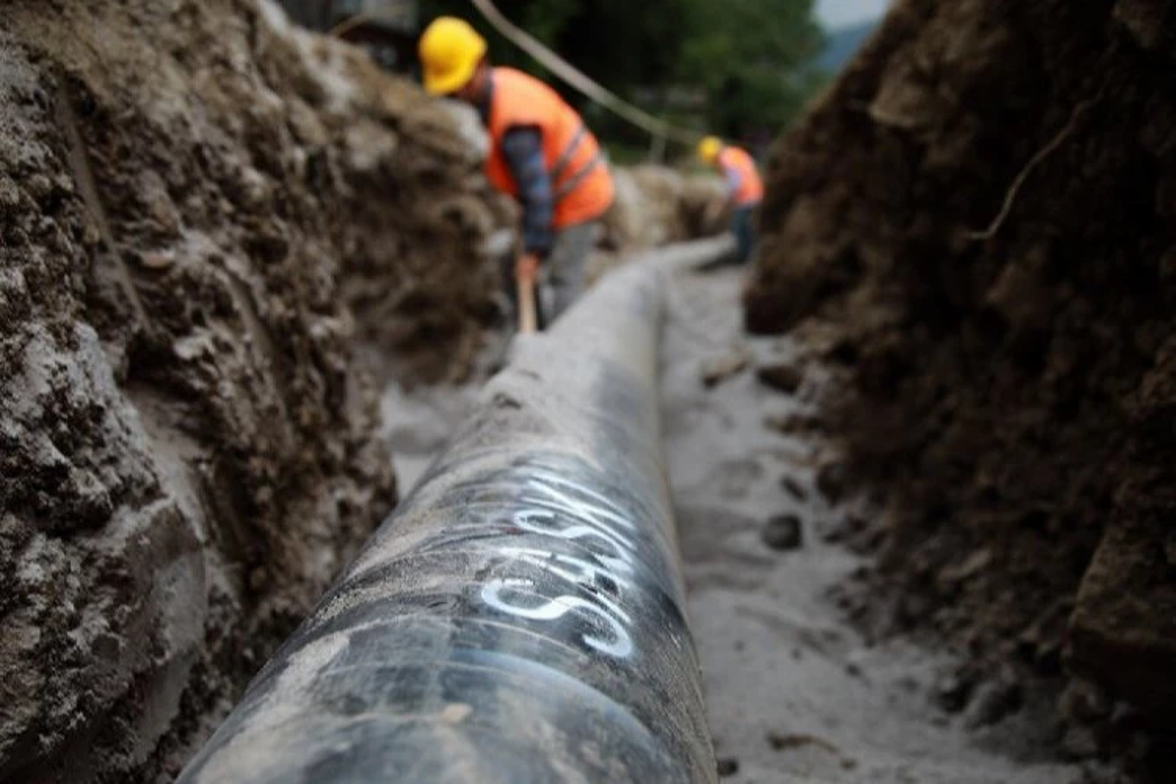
is the yellow hard hat seen at 449,54 thinner than 1.2 feet across
A. Yes B. No
Answer: A
In this picture, how far from the camera is the orange safety vest seen at 557,146?
A. 11 feet B. 26 feet C. 17 feet
Answer: A
